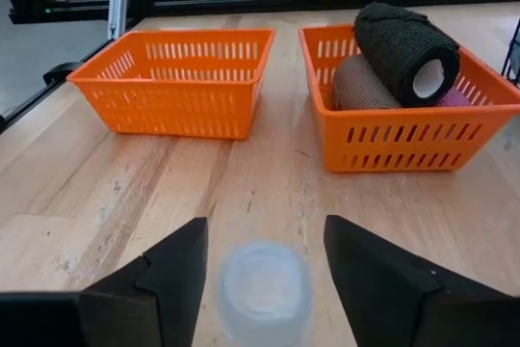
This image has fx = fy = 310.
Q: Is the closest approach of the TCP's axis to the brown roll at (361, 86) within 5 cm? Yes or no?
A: no
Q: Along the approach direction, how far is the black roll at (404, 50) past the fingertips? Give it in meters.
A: ~0.110 m
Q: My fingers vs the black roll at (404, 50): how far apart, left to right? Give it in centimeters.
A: right 9.4 cm
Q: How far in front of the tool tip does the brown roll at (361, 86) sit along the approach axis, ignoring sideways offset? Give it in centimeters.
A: ~14.0 cm
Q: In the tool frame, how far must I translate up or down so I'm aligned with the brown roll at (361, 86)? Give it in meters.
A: up 0.037 m
